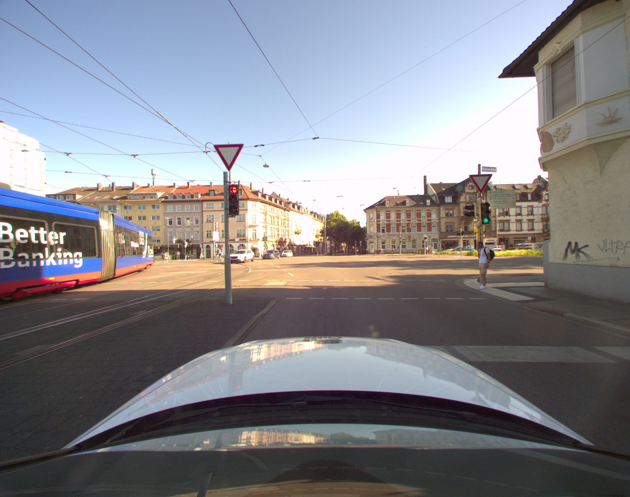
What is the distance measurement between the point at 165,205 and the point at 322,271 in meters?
59.2

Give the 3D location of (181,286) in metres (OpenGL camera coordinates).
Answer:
(-5.67, -1.59, -9.68)

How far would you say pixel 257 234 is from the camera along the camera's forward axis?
5911cm

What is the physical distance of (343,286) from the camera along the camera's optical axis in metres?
9.14

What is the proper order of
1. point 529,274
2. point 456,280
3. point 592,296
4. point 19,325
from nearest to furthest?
1. point 19,325
2. point 592,296
3. point 456,280
4. point 529,274

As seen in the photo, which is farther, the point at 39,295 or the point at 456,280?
the point at 456,280

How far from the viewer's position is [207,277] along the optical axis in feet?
41.0

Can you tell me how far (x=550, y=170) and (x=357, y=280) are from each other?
24.8 ft

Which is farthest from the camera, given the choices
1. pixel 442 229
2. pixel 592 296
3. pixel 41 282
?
pixel 442 229

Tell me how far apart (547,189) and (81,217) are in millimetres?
16497

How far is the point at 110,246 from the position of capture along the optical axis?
422 inches

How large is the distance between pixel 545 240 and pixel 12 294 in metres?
16.2

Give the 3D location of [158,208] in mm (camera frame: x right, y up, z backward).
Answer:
(-42582, 10199, -62301)

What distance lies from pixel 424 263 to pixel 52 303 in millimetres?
20972

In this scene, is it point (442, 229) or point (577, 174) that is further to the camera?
point (442, 229)

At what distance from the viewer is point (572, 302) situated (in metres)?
5.86

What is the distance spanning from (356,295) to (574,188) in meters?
6.96

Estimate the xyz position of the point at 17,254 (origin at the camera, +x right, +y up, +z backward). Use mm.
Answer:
(-8692, -212, -6777)

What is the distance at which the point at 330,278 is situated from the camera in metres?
11.4

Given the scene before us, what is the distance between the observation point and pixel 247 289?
8378 millimetres

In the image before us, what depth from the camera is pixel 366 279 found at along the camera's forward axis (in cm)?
1118

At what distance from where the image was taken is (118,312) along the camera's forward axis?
560cm

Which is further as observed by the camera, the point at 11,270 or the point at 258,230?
the point at 258,230
